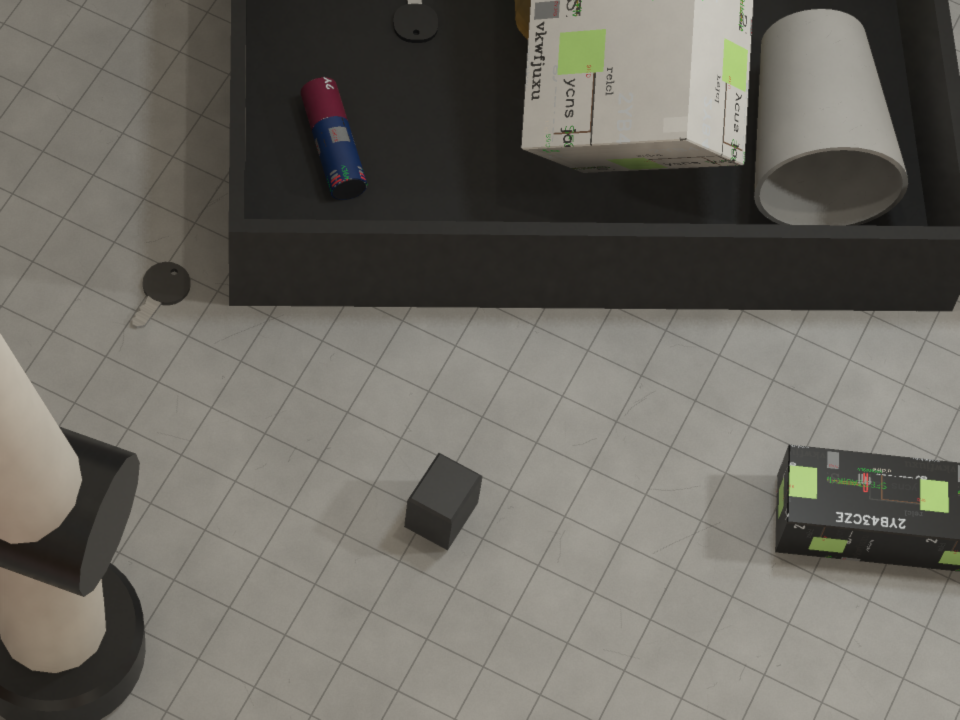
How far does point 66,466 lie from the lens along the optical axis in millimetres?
1135

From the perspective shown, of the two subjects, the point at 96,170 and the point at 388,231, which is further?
the point at 96,170

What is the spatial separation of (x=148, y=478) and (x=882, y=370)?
403 millimetres

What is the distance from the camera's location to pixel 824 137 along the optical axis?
144.3cm

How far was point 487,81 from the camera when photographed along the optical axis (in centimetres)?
154.4

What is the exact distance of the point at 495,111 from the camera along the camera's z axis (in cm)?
153.4

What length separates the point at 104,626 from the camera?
1317mm

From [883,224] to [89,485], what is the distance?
1.778ft

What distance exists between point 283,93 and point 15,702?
405 mm

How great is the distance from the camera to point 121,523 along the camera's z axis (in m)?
1.222

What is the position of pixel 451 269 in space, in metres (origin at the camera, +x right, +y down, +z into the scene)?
(-0.015, -0.048, 1.437)

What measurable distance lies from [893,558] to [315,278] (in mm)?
340

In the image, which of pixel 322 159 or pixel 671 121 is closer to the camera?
pixel 671 121

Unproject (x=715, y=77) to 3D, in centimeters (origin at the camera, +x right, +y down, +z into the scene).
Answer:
(12.4, -14.8, 141.3)

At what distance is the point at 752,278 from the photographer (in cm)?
145.6

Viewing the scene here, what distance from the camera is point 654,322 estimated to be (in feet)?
4.844
